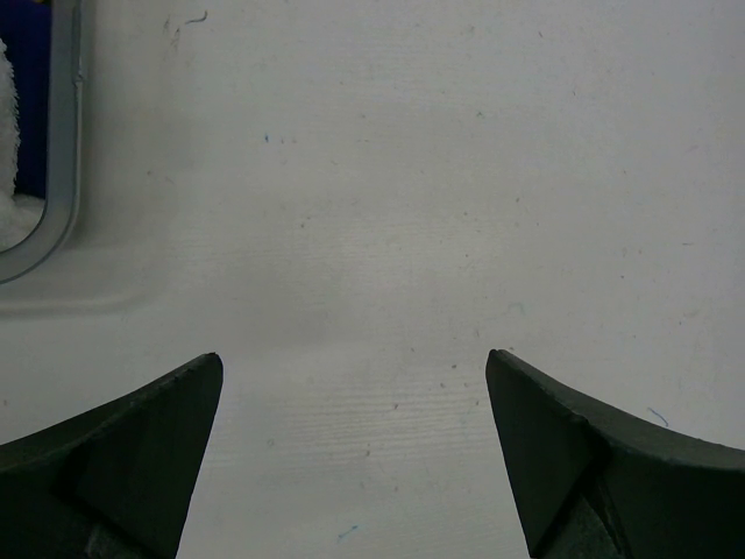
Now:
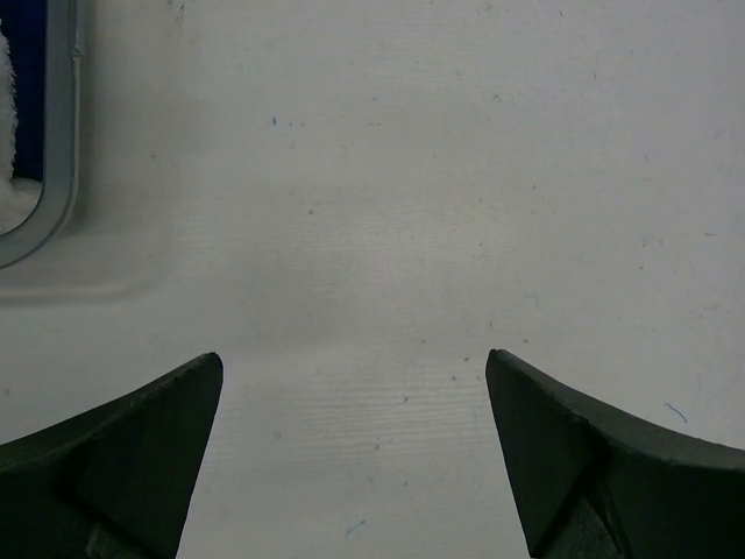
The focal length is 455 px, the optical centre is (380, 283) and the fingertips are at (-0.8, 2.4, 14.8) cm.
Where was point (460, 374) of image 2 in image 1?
[448, 381]
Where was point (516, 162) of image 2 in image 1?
[499, 176]
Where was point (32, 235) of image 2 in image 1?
[34, 250]
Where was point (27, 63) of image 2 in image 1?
[30, 85]
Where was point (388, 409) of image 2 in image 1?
[379, 416]
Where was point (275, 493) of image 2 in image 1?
[268, 499]
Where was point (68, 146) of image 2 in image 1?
[70, 165]
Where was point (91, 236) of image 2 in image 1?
[89, 250]
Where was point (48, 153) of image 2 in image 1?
[51, 171]
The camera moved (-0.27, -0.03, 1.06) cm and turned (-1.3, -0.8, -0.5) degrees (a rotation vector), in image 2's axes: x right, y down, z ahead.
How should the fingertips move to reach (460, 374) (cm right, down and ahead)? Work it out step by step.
In image 1: (448, 381)
Lens distortion: small
With the camera's turn undone = (448, 381) rotated by (1.3, 0.8, 0.5) degrees = (453, 371)
Shift in x = 453 - 460 = -7 px, too small to triangulate
Depth ≈ 31.2 cm
Right of the camera = (x - centre x) · depth / focal length = (460 - 380) · 31.2 / 455 = 5.5 cm
Down from the camera = (y - centre y) · depth / focal length = (374 - 283) · 31.2 / 455 = 6.2 cm
From the fingertips = (right, down, depth) - fingertips = (5.5, 6.2, 31.2) - (-0.8, 2.4, 14.8) = (6.3, 3.8, 16.4) cm
Would the fingertips close on that exact spot? no
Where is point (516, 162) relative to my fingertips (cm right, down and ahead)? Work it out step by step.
In image 1: (499, 176)
Lens distortion: small
With the camera's turn undone = (499, 176) rotated by (1.3, 0.8, 0.5) degrees = (507, 166)
Shift in x = 507 - 516 = -9 px, too small to triangulate
Depth ≈ 32.7 cm
Right of the camera = (x - centre x) · depth / focal length = (516 - 380) · 32.7 / 455 = 9.8 cm
Down from the camera = (y - centre y) · depth / focal length = (162 - 283) · 32.7 / 455 = -8.7 cm
From the fingertips = (right, down, depth) - fingertips = (9.8, -8.7, 32.7) - (-0.8, 2.4, 14.8) = (10.6, -11.1, 17.9) cm
Would the fingertips close on that exact spot? no
